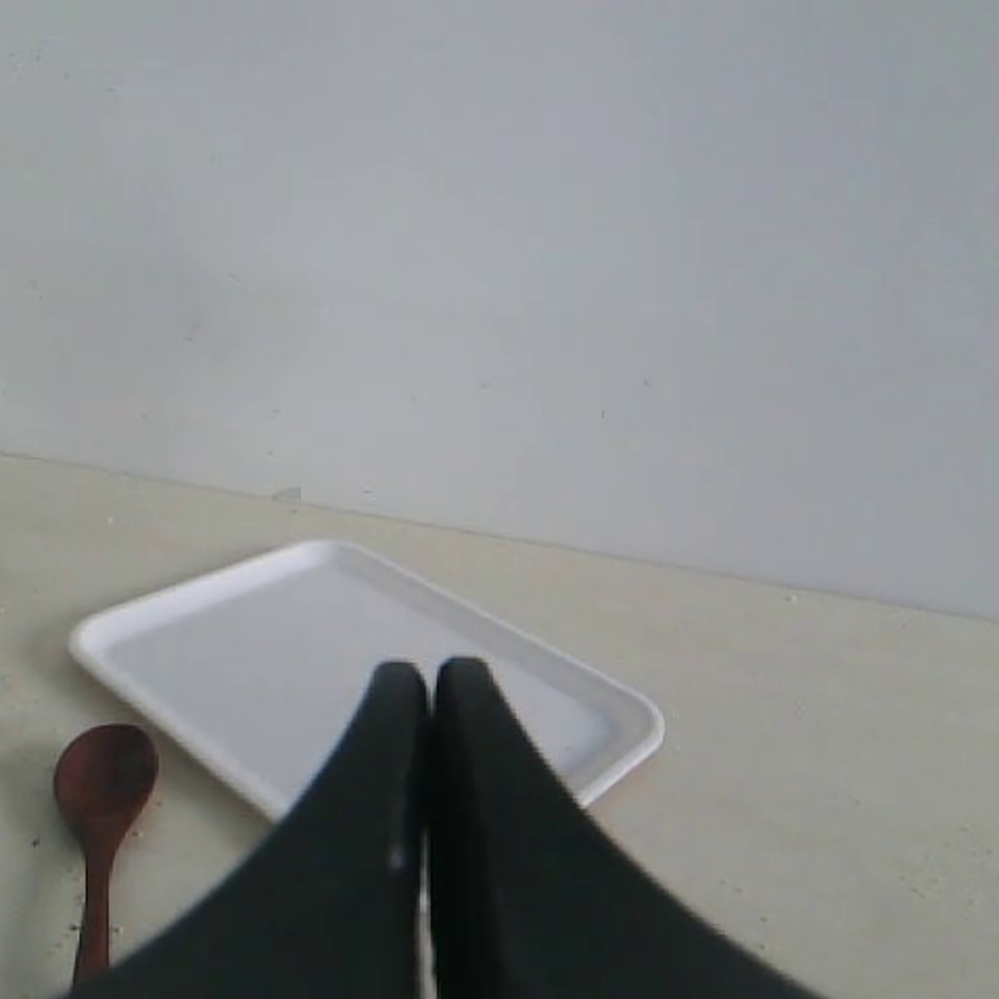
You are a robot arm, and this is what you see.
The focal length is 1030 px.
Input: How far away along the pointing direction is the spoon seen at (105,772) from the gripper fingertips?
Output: roughly 10.2 in
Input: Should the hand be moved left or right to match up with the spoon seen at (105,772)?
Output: left
